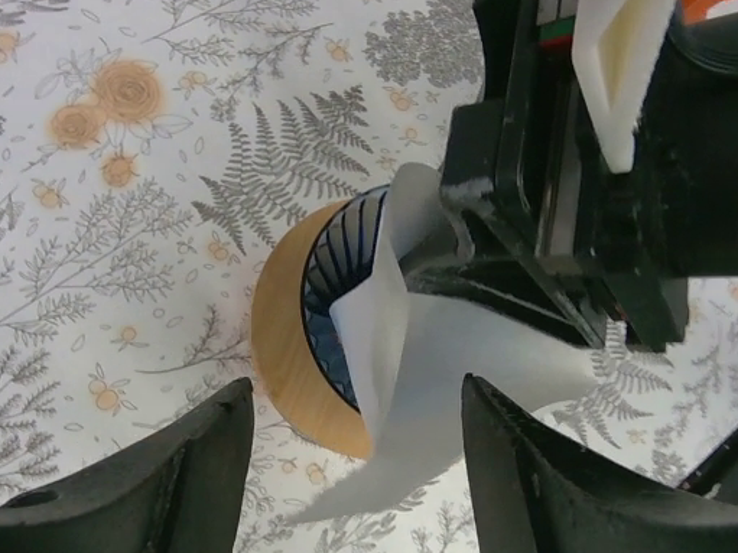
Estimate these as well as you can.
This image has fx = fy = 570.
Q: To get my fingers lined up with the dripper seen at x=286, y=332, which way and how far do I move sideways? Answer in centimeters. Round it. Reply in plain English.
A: The left/right displacement of the dripper seen at x=286, y=332 relative to the tool tip is 3 centimeters left.
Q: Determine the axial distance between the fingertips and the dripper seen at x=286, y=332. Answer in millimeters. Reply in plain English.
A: The approach depth from the fingertips to the dripper seen at x=286, y=332 is about 67 millimeters.
